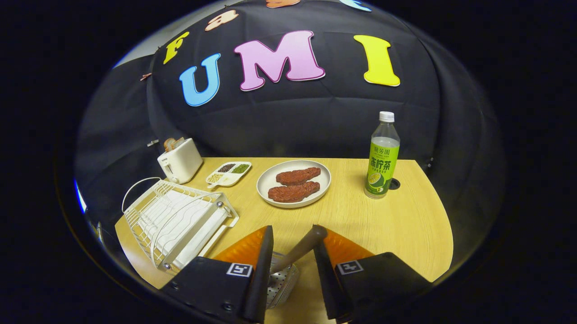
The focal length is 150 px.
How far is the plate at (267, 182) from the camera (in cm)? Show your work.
Real size ≈ 19.5 cm
Edge pixels: (256, 183), (329, 183)
Size in pixels = 329 - 256 = 73 px
Distance = focal length × real size / size in pixels = 150 × 19.5 / 73 = 40.1 cm
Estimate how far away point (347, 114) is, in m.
0.488
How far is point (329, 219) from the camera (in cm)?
27.4
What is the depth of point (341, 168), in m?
0.439
